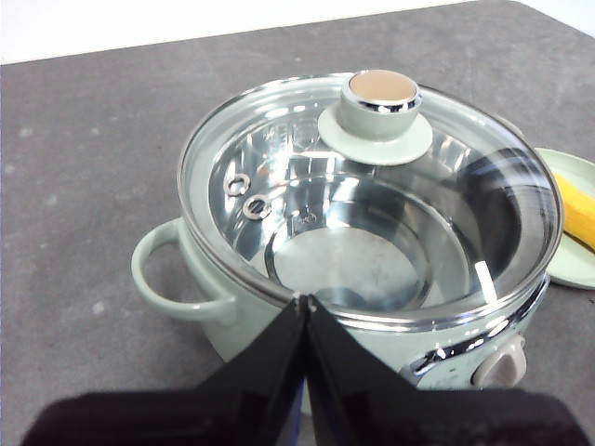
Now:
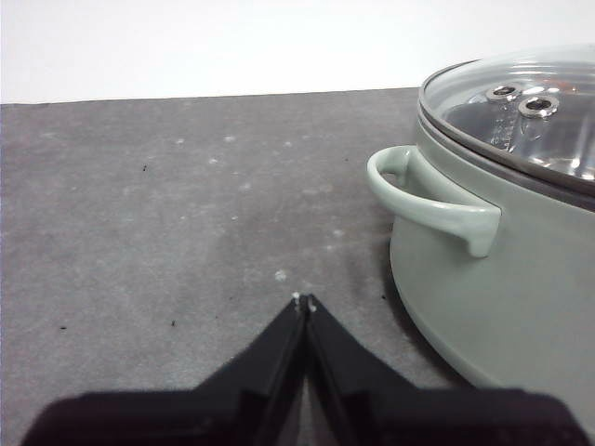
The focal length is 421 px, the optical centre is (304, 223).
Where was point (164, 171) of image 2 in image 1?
out of view
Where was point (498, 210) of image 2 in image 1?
[234, 299]
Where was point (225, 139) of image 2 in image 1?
[21, 134]
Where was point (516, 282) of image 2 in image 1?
hidden
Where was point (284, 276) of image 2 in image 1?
[102, 308]
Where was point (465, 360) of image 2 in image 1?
hidden
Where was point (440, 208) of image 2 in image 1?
[190, 309]
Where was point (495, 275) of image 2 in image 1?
[246, 334]
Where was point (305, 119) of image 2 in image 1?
[112, 92]
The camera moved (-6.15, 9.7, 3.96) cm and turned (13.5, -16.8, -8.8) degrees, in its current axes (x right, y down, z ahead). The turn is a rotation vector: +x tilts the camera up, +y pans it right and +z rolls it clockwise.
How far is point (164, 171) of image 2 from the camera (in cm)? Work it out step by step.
Same point in image 1: out of view, so can't triangulate
Depth: about 48.5 cm
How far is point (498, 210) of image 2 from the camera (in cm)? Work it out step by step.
Same point in image 1: (234, 299)
Lens distortion: small
Without the rotation = (234, 299) rotated by (-13.5, 16.8, 8.8) degrees = (338, 404)
Parallax in y = 404 - 210 = 194 px
Pixels from centre = 404 - 223 = 181 px
Depth = (focal length * move down - pixels from centre * move ahead) / parallax = (421 * 9.7 - 181 * 3.96) / 194 = (4083.7 - 716.76) / 194 = 3366.94 / 194 = 17.4 cm
